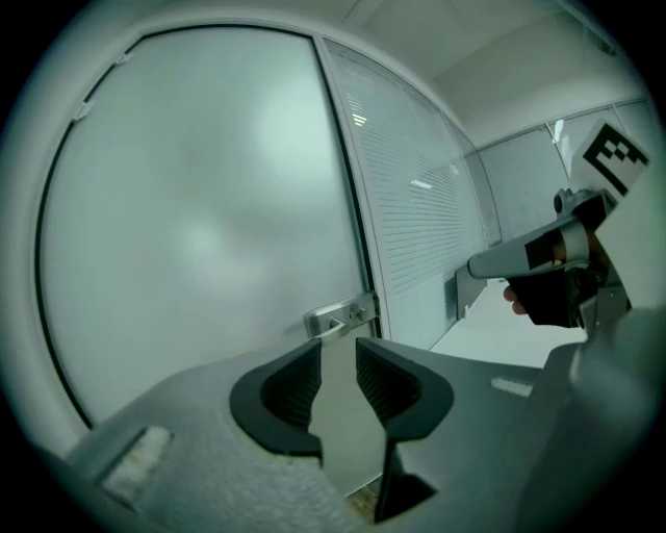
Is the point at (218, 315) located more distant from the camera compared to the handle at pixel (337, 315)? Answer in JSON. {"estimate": false}
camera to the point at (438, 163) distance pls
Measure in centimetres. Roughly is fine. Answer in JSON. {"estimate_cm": 70}
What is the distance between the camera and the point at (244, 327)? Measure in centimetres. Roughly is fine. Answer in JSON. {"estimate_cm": 25}
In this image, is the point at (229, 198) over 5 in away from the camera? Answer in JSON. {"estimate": true}
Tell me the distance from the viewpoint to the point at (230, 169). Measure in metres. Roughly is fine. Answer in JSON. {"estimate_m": 0.25}
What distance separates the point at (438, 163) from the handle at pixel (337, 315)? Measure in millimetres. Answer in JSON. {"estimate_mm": 971}
